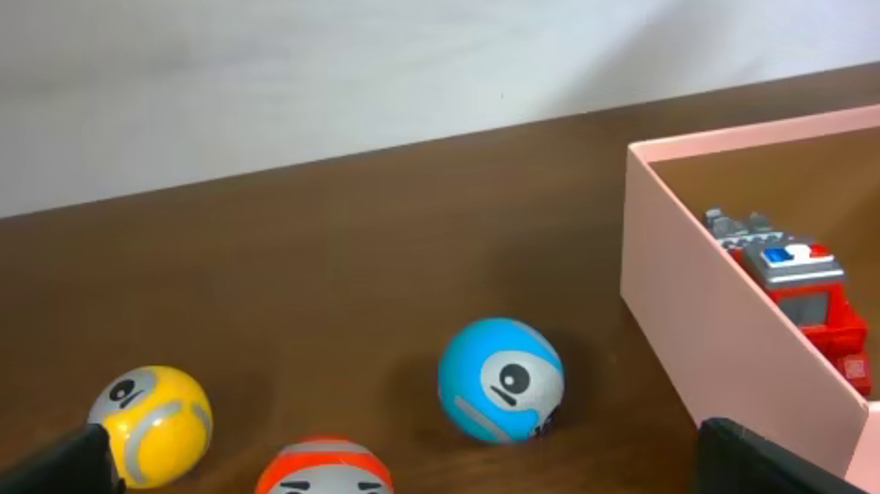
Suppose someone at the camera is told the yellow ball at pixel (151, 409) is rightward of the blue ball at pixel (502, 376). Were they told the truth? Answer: No
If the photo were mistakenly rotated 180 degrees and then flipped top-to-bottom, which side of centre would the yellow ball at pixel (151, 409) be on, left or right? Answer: Right
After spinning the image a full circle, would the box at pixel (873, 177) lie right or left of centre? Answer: Right
